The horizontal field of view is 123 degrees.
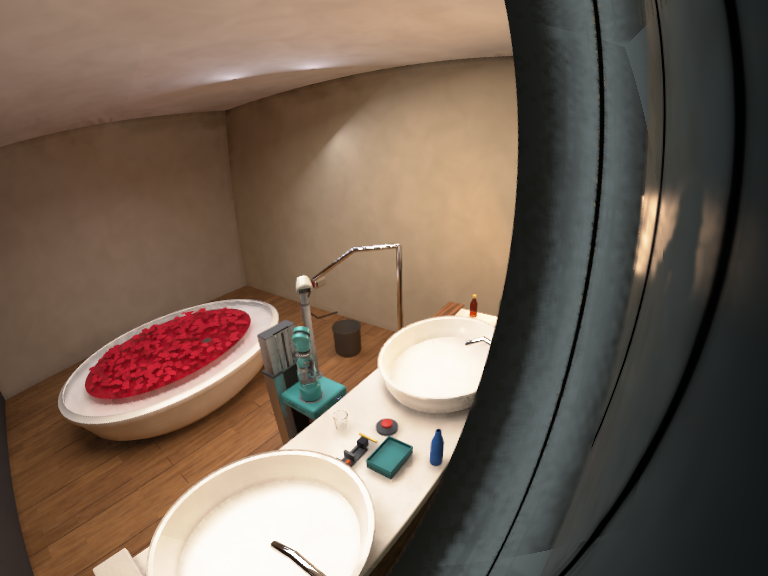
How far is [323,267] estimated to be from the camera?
4.62 m

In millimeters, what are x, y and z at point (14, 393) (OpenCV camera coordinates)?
(-4781, 1365, 2671)

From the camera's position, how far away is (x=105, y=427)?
205.7cm

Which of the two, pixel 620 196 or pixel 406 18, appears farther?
pixel 406 18

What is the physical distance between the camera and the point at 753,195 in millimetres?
56

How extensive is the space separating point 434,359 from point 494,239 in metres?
1.51

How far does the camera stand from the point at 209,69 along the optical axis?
2360 mm

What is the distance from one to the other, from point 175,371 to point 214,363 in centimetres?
40.2

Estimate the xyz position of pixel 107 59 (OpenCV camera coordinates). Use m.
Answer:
(-1.749, -1.446, 1.438)

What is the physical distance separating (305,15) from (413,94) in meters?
1.71

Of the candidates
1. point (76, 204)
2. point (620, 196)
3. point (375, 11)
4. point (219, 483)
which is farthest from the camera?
point (76, 204)

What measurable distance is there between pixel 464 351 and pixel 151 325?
3552 millimetres

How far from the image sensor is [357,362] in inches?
145.66

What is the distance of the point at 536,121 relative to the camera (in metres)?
0.02

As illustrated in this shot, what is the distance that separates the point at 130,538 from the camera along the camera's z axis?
1578 mm

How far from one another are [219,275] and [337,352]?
2.85m

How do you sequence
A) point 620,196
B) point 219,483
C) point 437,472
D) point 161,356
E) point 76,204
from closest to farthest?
1. point 620,196
2. point 219,483
3. point 437,472
4. point 161,356
5. point 76,204

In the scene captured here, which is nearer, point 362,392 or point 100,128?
point 362,392

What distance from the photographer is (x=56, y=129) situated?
2.61m

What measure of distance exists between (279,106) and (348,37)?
7.825 ft

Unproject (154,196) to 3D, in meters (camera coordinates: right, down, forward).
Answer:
(-3.218, -1.283, 4.173)

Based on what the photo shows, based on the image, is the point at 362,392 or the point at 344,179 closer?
the point at 362,392

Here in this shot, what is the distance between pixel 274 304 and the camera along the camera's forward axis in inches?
201.82
